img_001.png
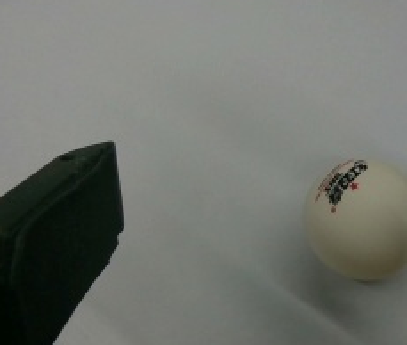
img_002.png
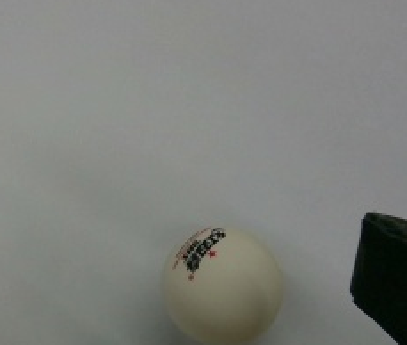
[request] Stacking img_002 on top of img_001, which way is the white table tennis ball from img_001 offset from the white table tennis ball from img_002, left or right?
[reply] right
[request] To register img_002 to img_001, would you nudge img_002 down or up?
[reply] up
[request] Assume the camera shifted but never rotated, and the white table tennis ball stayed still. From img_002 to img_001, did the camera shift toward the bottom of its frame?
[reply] yes
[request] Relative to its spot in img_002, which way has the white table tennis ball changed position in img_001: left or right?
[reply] right
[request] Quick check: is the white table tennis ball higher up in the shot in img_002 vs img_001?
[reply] no
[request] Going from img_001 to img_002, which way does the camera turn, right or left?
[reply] right
